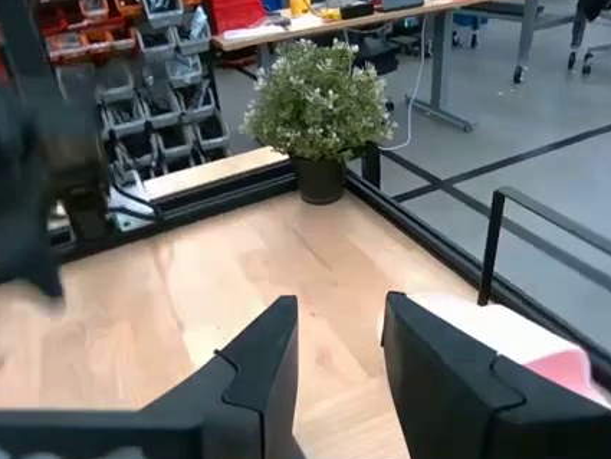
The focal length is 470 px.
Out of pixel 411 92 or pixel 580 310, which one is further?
pixel 411 92

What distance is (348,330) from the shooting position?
1.544 ft

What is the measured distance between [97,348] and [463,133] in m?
2.664

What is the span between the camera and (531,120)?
9.332 ft

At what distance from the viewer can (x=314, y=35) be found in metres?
2.215

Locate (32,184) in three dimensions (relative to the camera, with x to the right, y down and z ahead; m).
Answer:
(-0.163, -0.027, 0.271)

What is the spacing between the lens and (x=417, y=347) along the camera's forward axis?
3.18 inches

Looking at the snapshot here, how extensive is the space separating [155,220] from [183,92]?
5.438 ft

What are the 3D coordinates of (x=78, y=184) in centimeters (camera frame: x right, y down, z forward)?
(-28.9, -5.7, 58.0)

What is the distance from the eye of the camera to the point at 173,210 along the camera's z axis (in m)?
0.671

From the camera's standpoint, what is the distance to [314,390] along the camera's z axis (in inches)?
16.28

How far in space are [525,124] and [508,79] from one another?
859 mm

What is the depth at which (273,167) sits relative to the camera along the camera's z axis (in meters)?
0.746

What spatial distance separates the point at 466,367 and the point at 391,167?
2.491 metres

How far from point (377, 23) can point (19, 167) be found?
2386mm

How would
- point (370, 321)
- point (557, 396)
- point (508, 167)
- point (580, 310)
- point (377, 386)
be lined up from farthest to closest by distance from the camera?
point (508, 167)
point (580, 310)
point (370, 321)
point (377, 386)
point (557, 396)

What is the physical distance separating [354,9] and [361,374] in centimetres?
216.2

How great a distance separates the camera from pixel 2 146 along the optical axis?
0.245 meters

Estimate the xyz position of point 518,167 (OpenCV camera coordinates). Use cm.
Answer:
(107.4, -31.2, 237.2)

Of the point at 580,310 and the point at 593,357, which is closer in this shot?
the point at 593,357

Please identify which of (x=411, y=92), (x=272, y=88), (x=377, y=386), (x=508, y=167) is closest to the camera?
(x=377, y=386)

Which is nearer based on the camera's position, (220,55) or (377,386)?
(377,386)

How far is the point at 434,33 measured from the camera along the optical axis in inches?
110.35
